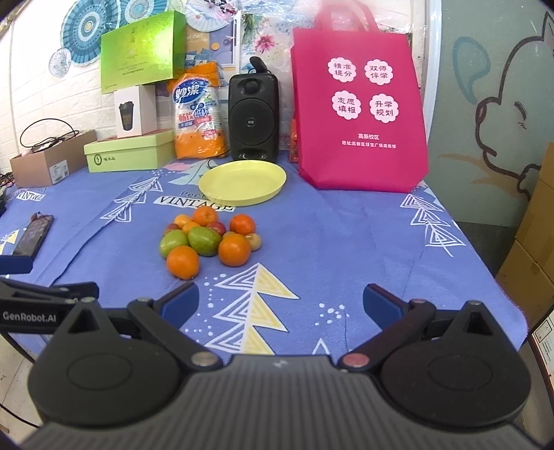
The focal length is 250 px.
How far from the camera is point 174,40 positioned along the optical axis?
0.554m

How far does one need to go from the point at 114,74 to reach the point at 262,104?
0.509 m

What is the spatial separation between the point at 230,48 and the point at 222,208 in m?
0.507

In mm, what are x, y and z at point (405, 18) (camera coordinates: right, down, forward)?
(375, -616, 522)

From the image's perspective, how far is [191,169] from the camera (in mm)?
653

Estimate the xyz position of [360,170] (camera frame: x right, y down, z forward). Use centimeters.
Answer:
(17.8, -11.8, 55.0)

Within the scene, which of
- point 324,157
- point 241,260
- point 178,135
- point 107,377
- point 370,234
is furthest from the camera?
point 178,135

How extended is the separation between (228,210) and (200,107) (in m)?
0.372

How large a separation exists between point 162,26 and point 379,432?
2.784 ft

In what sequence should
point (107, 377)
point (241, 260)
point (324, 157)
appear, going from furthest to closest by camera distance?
point (324, 157) → point (241, 260) → point (107, 377)

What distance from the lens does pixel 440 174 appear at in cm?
77.1

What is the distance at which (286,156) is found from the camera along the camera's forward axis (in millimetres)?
731

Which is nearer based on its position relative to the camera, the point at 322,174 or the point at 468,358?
the point at 468,358

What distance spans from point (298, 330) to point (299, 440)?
23.8 cm

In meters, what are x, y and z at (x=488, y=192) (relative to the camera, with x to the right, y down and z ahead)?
(0.831, -0.119, 0.781)

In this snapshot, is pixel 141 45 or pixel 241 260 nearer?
pixel 241 260

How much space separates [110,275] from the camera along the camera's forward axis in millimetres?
322

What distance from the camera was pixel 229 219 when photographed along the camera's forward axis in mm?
464

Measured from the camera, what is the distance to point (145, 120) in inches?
26.37

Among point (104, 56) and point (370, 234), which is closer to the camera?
point (370, 234)

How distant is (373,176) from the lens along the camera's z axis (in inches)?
21.72

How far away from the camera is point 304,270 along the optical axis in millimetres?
345

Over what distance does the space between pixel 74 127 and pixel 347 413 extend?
1205 millimetres
